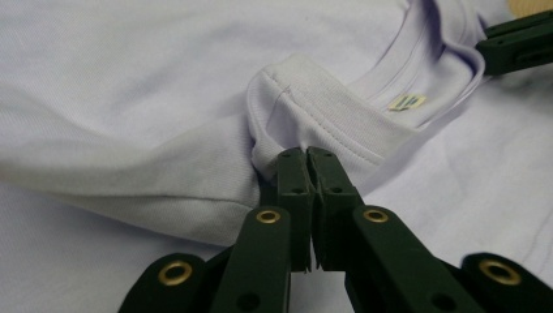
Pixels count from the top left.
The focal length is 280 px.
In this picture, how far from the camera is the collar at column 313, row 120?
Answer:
12.7 cm
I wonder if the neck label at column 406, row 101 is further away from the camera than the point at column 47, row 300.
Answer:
yes
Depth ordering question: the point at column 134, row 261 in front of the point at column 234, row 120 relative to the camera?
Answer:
yes
